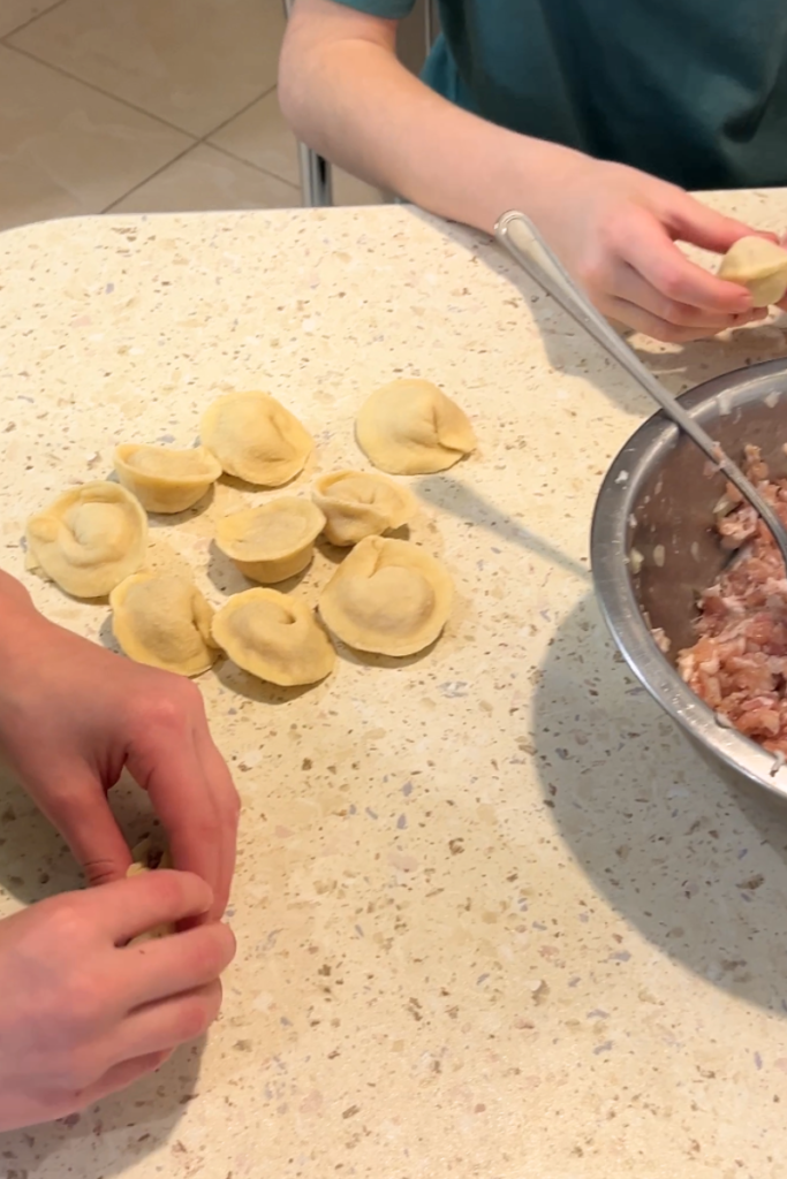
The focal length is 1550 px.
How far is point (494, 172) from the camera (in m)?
0.757
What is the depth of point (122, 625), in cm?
64.8
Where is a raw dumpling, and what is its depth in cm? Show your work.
Position in the image: (387, 598)
Opposite edges: (320, 605), (452, 591)
Apparent size = sqrt((452 - 320)**2 + (605 - 591)**2) = 133 px
Real size ~ 5.6 cm
Depth = focal length * real size / apparent size = 1550 * 5.6 / 133 = 65.3 cm
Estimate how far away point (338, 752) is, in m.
0.627
